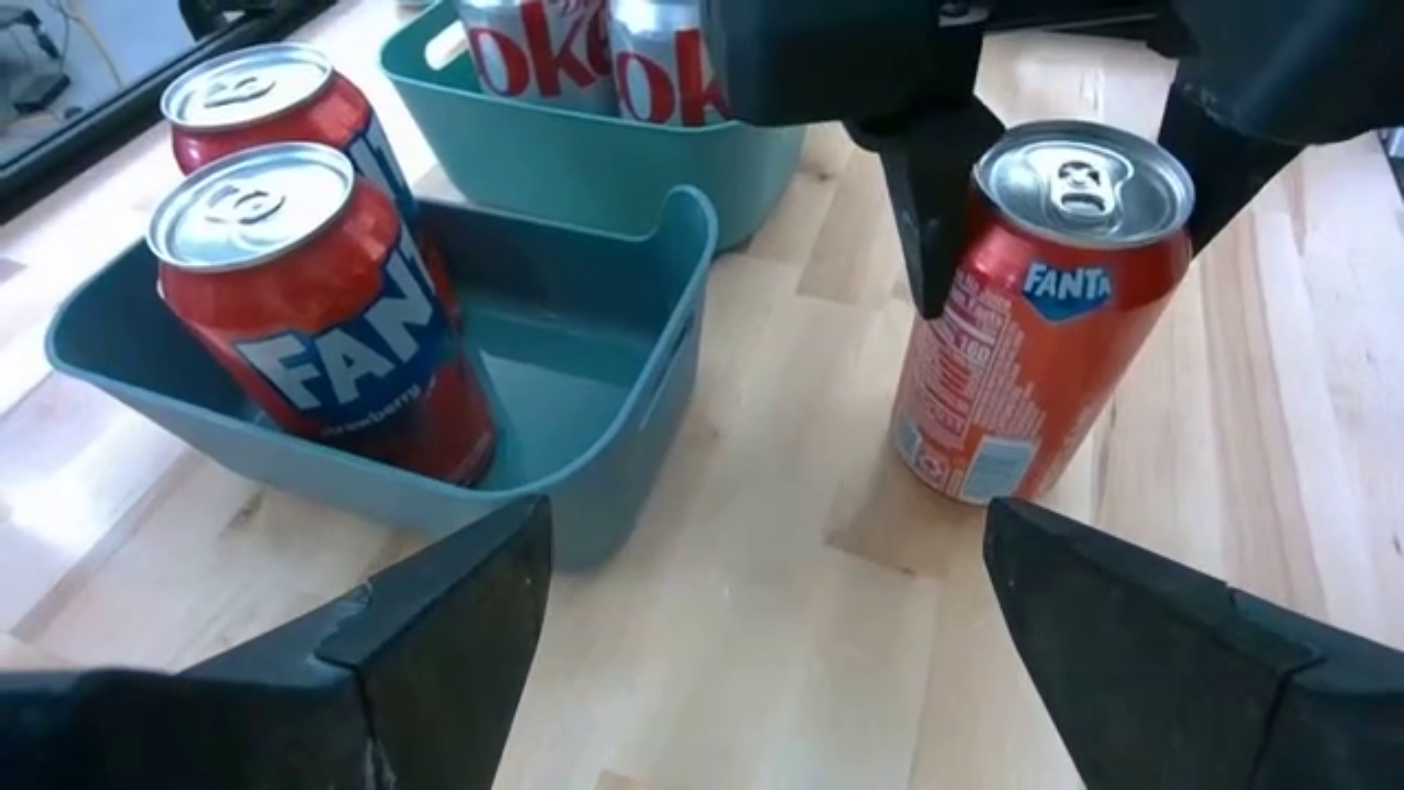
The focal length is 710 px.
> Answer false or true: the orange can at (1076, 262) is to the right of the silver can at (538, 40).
true
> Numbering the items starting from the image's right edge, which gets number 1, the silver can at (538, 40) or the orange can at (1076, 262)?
the orange can
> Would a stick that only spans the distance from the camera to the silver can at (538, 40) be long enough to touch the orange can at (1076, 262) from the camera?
yes
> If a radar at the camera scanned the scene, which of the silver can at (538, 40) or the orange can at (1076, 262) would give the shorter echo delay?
the orange can
